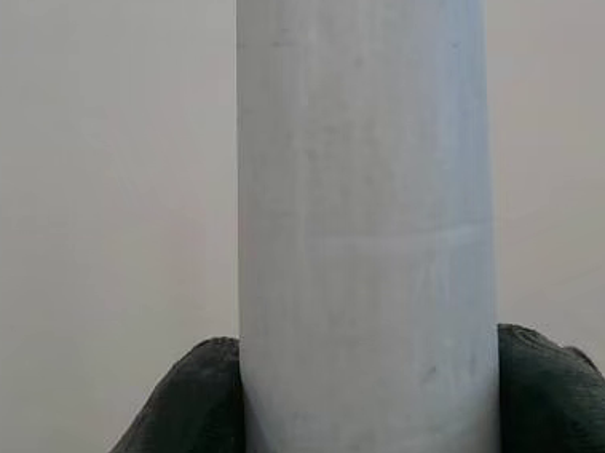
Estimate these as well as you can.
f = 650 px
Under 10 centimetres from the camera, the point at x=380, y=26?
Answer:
yes
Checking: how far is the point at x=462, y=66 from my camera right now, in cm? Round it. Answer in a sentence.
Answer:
The point at x=462, y=66 sits about 8 centimetres away.
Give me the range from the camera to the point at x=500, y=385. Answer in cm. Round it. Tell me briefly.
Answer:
About 8 centimetres.
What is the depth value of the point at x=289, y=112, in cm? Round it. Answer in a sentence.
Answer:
That's 8 centimetres.
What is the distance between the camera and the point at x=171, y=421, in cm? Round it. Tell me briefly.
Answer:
7 centimetres or so.
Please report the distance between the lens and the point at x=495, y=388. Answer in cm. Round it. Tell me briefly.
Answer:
Maybe 8 centimetres.
